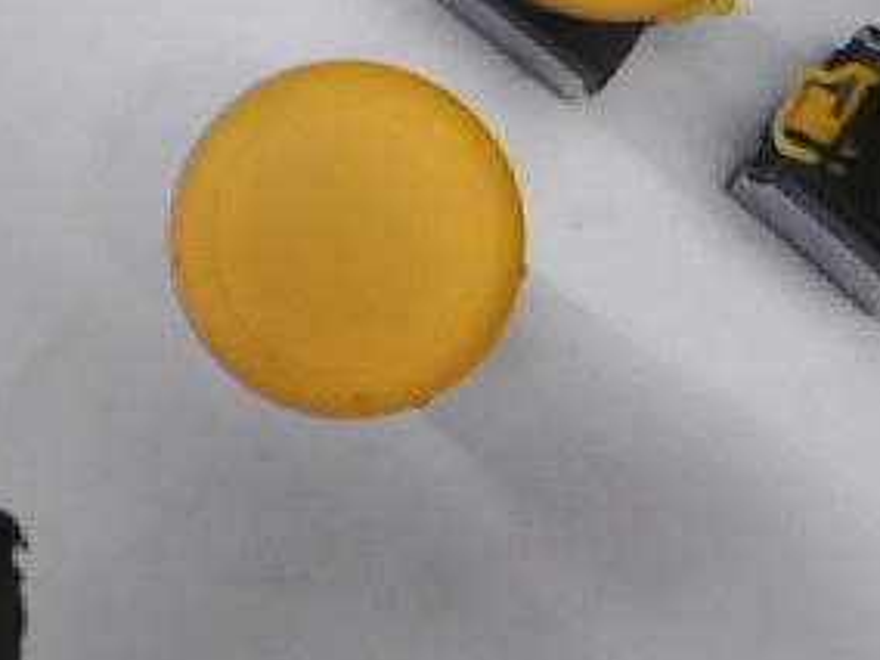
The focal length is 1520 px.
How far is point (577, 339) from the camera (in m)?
0.238
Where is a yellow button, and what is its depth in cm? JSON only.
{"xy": [345, 212], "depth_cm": 16.0}
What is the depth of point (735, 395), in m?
0.240
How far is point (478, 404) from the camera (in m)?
0.237
